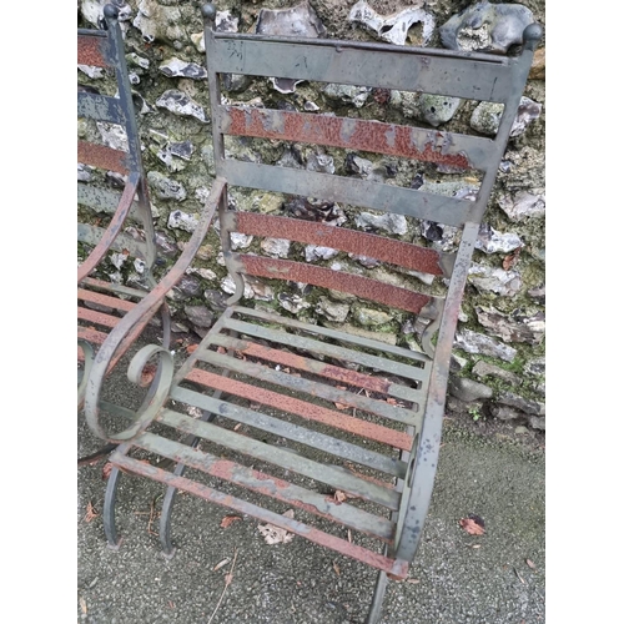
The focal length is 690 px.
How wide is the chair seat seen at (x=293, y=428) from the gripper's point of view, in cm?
around 40.8cm
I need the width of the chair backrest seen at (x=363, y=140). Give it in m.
around 0.460m
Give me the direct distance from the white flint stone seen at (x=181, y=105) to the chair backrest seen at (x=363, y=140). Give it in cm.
around 42.6cm
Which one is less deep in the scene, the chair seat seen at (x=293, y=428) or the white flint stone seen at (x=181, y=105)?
the chair seat
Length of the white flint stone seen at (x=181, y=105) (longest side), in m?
around 0.101m
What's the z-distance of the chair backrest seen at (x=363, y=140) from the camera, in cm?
around 105.1cm
